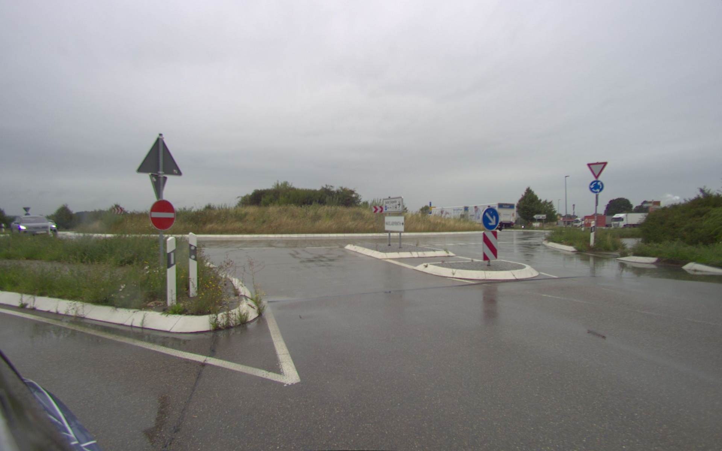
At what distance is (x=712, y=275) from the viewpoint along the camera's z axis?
1069 cm

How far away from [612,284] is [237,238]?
20316mm

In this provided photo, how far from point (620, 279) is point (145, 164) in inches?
583

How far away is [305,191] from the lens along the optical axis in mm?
42990

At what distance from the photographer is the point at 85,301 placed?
6450mm

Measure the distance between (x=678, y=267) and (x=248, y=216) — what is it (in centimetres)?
2854

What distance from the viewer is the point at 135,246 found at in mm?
11186

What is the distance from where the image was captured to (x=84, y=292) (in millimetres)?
6813

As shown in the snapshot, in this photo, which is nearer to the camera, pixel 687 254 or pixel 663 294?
pixel 663 294

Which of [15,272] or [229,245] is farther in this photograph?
[229,245]

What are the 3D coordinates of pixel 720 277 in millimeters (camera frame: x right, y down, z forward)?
(10034, 1425, 10313)

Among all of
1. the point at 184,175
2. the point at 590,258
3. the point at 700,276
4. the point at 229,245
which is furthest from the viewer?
the point at 229,245

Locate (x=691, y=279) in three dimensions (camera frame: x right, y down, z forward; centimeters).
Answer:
(1017, 161, 1135)

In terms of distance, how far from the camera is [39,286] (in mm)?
7437

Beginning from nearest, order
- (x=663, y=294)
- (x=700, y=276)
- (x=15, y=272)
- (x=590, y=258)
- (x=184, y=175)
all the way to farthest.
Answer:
(x=184, y=175), (x=663, y=294), (x=15, y=272), (x=700, y=276), (x=590, y=258)

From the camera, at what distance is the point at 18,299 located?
710 centimetres

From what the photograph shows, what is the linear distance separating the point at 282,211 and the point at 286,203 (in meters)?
5.93

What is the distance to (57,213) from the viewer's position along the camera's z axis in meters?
74.7

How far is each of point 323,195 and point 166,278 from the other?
38.0 metres

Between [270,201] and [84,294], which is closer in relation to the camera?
[84,294]

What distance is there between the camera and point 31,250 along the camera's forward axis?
13398 millimetres

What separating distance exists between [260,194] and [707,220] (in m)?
38.9

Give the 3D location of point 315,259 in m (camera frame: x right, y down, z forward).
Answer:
(-1.38, 1.20, 13.05)
